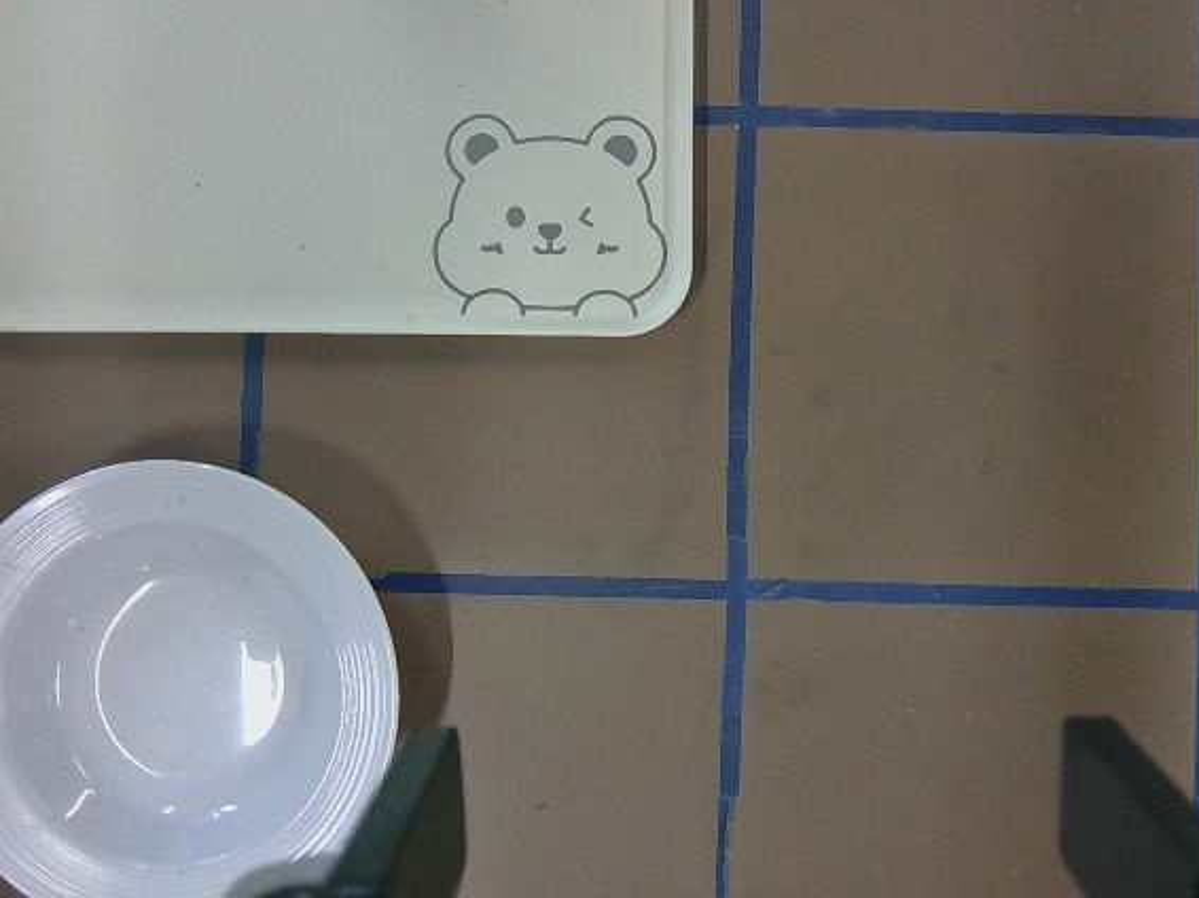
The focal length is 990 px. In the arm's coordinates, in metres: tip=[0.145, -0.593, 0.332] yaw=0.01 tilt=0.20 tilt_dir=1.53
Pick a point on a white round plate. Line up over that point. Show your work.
White round plate: at (200, 695)
Where the gripper would land: (703, 562)
Gap right in the image ≈ -0.252 m
Gap up in the image ≈ -0.060 m
Image right, in the arm's axes = (cos(yaw), sin(yaw)) = (cos(0.01), sin(0.01)) = (1.000, 0.010)
Image up, in the arm's axes = (-sin(yaw), cos(yaw)) = (-0.010, 1.000)
Move = gap right × image right + gap up × image up = -0.252 × (1.000, 0.010) + (-0.060) × (-0.010, 1.000) = (-0.251, -0.063) m
New position = tip + move = (0.145, -0.593) + (-0.251, -0.063) = (-0.106, -0.656) m
Length of the move = √((-0.251)² + (-0.063)²) = 0.259 m
Already lined up (within 0.02 m)? 0.259 ≥ 0.02, so no
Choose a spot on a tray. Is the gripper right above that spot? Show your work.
Tray: at (303, 104)
Where the gripper would land: (703, 562)
Gap right in the image ≈ -0.198 m
Gap up in the image ≈ 0.235 m
Image right, in the arm's axes = (cos(yaw), sin(yaw)) = (cos(0.01), sin(0.01)) = (1.000, 0.010)
Image up, in the arm's axes = (-sin(yaw), cos(yaw)) = (-0.010, 1.000)
Move = gap right × image right + gap up × image up = -0.198 × (1.000, 0.010) + 0.235 × (-0.010, 1.000) = (-0.200, 0.233) m
New position = tip + move = (0.145, -0.593) + (-0.200, 0.233) = (-0.055, -0.360) m
Length of the move = √((-0.200)² + 0.233²) = 0.307 m
Lined up (within 0.02 m)? 0.307 ≥ 0.02, so no
